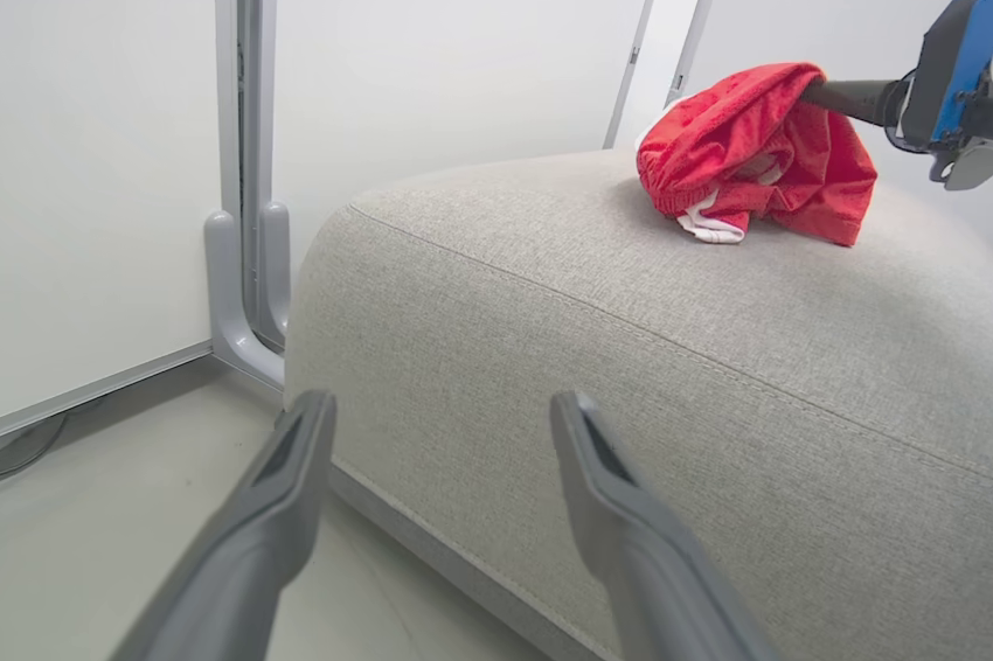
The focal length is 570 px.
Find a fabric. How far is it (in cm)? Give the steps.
Position in the image: (750, 154)
Opposite edges: (638, 149), (867, 155)
Size in the image = √((867 - 638)² + (155 - 149)²) = 229 px
True size ≈ 16.4 cm
Distance = focal length × true size / size in the image = 570 × 16.4 / 229 = 40.8 cm
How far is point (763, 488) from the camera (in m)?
0.287
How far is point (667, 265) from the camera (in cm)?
36.1
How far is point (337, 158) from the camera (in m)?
0.762
